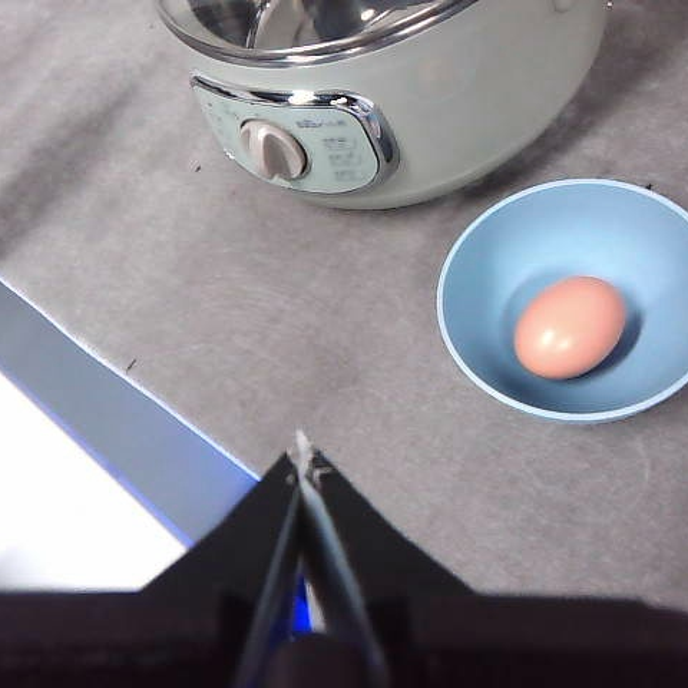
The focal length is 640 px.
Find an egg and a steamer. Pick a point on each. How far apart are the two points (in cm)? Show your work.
Egg: pixel (568, 327), depth ≈ 30.5 cm
Steamer: pixel (436, 101), depth ≈ 30.9 cm
Offset across the image ≈ 12.4 cm
Depth offset = 30.9 − 30.5 = 0.4 cm
Straight-line distance = √(offset across the image² + depth offset²) = √(12.4² + 0.4²) = 12.4 cm
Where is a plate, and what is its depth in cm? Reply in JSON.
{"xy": [479, 287], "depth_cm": 33.6}
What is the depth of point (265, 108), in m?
0.316
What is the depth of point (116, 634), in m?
0.053
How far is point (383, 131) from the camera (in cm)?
31.5
